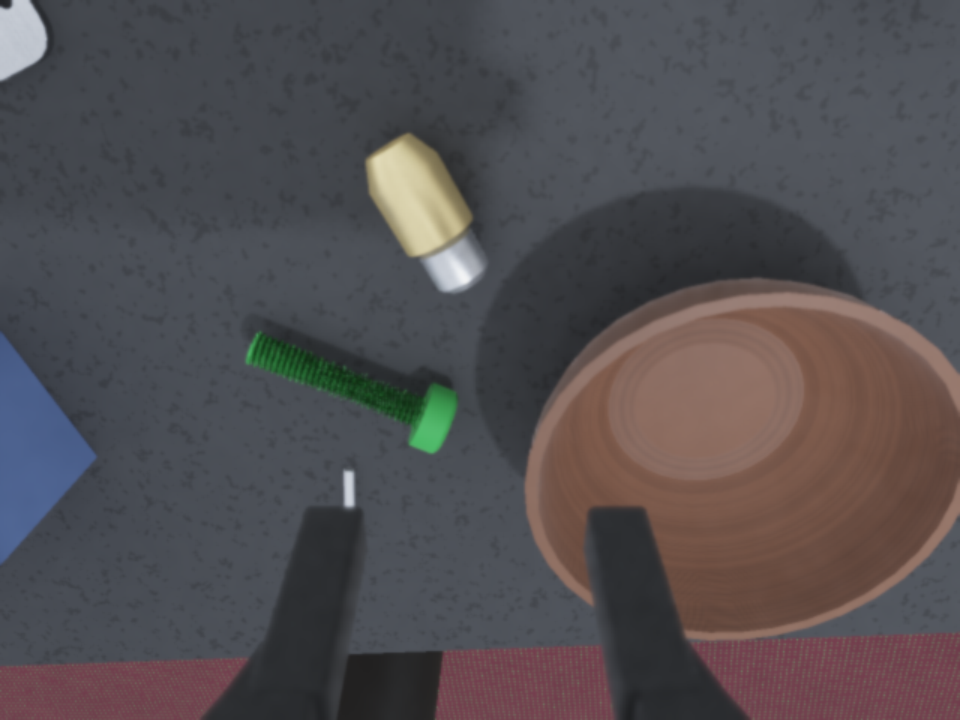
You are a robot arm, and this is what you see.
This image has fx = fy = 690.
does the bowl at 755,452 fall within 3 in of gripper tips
No.
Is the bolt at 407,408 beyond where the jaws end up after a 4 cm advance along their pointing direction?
Yes.
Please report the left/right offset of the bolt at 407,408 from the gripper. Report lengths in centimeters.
2 cm left.
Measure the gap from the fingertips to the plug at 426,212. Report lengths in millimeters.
Approx. 87 mm.
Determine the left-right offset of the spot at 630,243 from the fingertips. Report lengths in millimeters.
41 mm right.
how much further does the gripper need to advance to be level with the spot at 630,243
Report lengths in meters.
Approx. 0.10 m.
